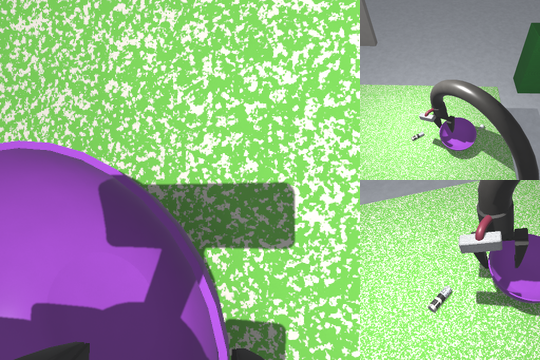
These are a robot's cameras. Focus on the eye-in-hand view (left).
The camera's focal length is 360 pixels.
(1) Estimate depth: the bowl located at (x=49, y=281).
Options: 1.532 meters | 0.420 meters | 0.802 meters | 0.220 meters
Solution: 0.220 meters
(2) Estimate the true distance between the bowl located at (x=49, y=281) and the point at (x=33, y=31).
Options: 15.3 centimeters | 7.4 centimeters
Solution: 15.3 centimeters
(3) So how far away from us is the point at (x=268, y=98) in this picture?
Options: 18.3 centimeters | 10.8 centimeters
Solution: 18.3 centimeters
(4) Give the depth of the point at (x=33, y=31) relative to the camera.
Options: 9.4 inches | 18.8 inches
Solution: 9.4 inches
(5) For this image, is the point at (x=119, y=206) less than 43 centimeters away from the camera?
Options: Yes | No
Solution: Yes
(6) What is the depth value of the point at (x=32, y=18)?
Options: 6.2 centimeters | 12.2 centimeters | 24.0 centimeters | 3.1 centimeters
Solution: 24.0 centimeters
